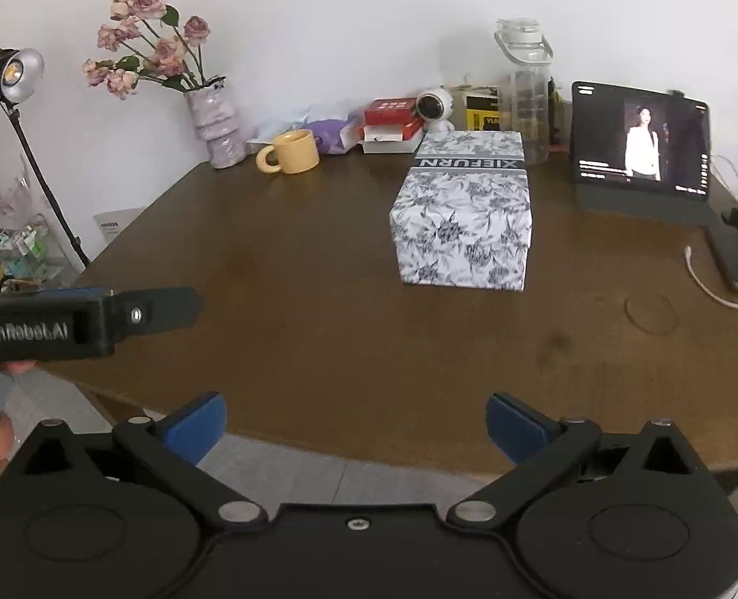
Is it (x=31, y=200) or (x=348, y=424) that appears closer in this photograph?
(x=348, y=424)

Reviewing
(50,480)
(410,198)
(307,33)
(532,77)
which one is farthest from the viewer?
(307,33)

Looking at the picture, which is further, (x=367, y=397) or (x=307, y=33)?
(x=307, y=33)

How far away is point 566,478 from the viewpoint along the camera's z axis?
67mm

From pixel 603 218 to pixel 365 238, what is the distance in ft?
1.211

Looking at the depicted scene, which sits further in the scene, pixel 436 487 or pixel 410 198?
pixel 436 487

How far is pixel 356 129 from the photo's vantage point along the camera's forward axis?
0.853 m

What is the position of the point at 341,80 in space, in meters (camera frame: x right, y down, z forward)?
(-0.062, -0.513, 0.840)

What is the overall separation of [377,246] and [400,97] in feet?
1.560

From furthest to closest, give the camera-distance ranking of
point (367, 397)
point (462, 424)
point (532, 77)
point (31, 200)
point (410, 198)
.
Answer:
point (31, 200), point (532, 77), point (410, 198), point (367, 397), point (462, 424)

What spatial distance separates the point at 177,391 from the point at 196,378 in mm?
29

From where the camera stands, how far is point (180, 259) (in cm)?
65.2

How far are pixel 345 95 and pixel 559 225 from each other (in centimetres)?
60.2

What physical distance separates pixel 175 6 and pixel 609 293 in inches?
45.38

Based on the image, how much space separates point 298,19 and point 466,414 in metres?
0.888

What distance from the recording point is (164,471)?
0.205ft

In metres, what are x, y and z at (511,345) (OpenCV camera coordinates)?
(0.146, 0.047, 0.395)

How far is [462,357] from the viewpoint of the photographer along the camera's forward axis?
0.396 metres

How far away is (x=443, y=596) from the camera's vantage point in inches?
1.54

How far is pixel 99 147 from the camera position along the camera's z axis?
3.787 ft

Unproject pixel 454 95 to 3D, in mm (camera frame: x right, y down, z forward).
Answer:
(184, -435, 769)

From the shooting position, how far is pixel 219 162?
3.139 ft

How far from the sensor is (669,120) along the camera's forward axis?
0.504 metres
